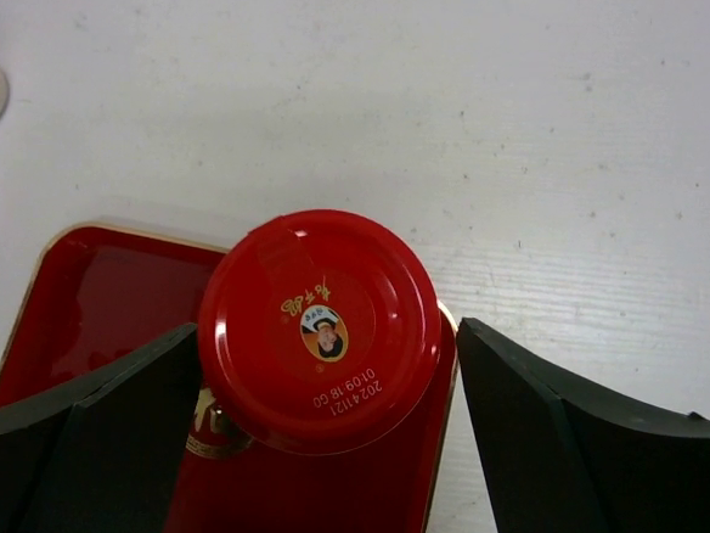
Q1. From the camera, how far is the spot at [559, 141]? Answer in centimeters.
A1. Roughly 27.8cm.

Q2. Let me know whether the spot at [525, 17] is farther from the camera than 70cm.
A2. No.

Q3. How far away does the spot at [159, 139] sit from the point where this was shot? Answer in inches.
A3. Around 11.9in.

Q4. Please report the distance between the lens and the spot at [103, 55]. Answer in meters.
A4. 0.322m or so.

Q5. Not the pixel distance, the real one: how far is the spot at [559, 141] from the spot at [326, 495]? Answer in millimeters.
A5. Somewhere around 234mm.

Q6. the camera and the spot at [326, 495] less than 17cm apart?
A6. No.

